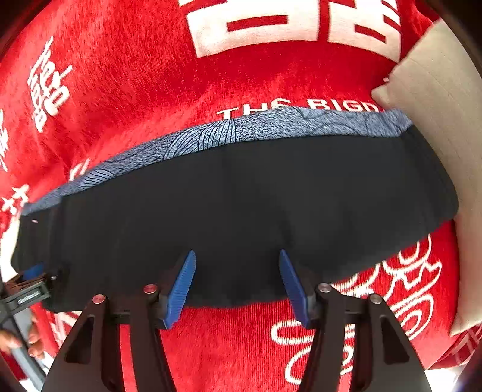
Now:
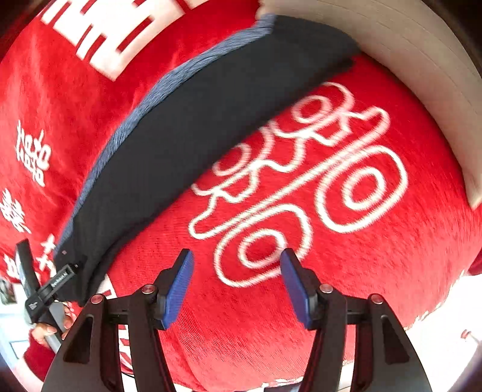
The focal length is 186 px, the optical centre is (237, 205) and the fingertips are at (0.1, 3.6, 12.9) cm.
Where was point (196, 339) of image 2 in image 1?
out of view
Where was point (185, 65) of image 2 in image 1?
[316, 114]
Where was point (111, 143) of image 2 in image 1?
[165, 146]
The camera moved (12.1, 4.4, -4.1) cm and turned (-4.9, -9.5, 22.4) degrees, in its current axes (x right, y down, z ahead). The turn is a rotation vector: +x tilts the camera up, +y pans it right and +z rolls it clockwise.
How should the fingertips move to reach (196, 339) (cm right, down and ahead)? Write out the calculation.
Match in image 1: out of view, so can't triangulate
Depth: about 13.8 cm
Right of the camera: about -3.8 cm
Down from the camera: about 12.6 cm
From the fingertips = (right, down, depth) - fingertips = (-3.8, 12.6, 13.8) - (0.1, 3.6, 12.9) = (-3.9, 9.0, 0.9) cm
Between the fingers? no
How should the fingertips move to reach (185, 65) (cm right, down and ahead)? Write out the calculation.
Match in image 1: (316, 114)
Lens distortion: too large to triangulate
Depth: about 17.5 cm
Right of the camera: about -6.4 cm
Down from the camera: about -17.3 cm
From the fingertips = (right, down, depth) - fingertips = (-6.4, -17.3, 17.5) - (0.1, 3.6, 12.9) = (-6.5, -20.9, 4.6) cm
Between the fingers? no
